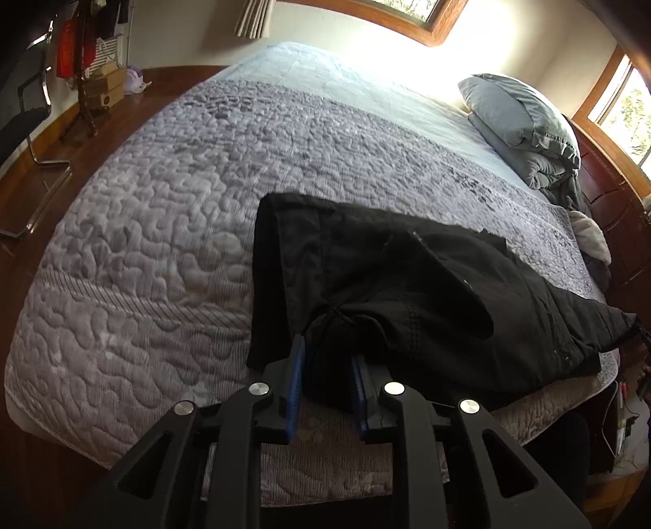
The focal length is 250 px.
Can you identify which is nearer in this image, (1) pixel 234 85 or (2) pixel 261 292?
(2) pixel 261 292

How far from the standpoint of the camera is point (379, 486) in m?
0.148

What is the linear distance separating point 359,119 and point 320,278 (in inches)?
20.91

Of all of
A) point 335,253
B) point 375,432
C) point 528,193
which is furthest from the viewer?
point 528,193

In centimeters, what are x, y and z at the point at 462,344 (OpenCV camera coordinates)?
(7.2, 3.6, 11.5)

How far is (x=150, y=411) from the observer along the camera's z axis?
0.128m

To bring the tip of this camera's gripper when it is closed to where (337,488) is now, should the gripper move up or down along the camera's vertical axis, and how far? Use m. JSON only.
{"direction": "down", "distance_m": 0.127}

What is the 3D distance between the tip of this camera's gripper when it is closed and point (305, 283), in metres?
0.037

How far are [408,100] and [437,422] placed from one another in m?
1.198

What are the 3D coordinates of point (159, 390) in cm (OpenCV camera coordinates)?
(-12.0, 8.2, 13.9)

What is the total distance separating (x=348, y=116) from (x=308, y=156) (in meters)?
0.269

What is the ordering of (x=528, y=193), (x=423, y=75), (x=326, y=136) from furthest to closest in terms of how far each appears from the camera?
(x=423, y=75)
(x=528, y=193)
(x=326, y=136)

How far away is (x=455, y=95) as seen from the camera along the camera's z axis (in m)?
1.362

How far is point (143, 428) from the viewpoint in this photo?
0.118 metres

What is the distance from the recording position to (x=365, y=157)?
389mm

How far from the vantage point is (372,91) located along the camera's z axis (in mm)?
764

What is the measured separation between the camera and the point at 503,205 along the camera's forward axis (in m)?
0.555

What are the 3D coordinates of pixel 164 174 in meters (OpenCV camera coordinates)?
(-0.189, -0.120, 0.231)

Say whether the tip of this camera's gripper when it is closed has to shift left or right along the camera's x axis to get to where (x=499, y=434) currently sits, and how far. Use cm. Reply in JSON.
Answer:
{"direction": "right", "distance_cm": 5.0}

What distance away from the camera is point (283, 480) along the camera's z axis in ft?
0.438

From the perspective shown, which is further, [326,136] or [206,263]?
[326,136]

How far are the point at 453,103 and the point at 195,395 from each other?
6.479ft

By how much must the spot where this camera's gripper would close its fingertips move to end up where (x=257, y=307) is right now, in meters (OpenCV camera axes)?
(-0.051, -0.012, 0.055)

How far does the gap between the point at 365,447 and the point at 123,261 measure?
0.258 meters

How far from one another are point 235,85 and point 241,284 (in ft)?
1.832

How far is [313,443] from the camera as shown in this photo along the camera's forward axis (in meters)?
0.153

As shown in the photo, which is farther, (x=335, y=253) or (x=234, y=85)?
(x=234, y=85)
